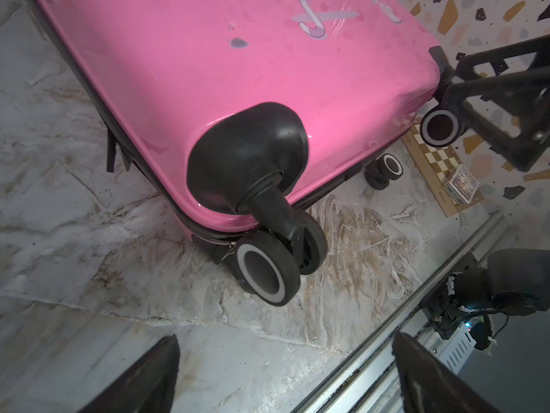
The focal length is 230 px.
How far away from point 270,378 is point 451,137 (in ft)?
1.24

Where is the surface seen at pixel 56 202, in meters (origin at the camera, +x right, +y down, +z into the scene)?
(-0.271, -0.004, 0.303)

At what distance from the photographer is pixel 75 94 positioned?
0.37 meters

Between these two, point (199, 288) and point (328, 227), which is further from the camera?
point (328, 227)

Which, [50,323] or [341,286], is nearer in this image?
[50,323]

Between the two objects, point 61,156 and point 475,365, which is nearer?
point 61,156

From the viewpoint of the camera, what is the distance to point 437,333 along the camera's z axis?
38.9 centimetres

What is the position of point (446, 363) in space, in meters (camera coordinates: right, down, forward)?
(0.294, 0.253, 0.373)

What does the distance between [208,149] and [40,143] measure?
32.9cm

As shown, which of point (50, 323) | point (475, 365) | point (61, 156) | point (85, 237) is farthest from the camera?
point (475, 365)

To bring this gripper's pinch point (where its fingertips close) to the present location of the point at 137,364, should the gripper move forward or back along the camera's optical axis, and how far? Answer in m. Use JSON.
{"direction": "back", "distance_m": 0.019}

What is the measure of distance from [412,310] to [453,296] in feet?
0.31

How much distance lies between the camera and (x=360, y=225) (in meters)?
0.43

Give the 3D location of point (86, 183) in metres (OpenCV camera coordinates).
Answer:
(-0.248, -0.028, 0.322)

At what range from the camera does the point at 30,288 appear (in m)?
0.26

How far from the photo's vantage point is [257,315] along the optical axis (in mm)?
317

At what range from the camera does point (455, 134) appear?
0.29 m

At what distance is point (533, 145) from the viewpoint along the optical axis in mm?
158

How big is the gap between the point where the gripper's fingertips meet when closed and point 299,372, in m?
0.27

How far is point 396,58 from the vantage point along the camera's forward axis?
245 millimetres

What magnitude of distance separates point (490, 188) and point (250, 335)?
68.5 cm

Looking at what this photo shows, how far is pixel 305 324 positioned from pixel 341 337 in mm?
62

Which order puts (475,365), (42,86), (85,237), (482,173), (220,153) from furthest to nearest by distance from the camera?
(482,173) > (475,365) > (42,86) > (85,237) > (220,153)

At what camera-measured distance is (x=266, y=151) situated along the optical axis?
14.6cm

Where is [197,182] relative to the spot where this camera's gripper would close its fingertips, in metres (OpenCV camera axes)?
(-0.057, -0.068, 0.066)

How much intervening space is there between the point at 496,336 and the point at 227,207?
580 mm

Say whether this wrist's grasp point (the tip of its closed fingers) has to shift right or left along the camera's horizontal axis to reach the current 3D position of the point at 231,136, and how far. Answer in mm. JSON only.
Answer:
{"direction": "left", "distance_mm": 31}
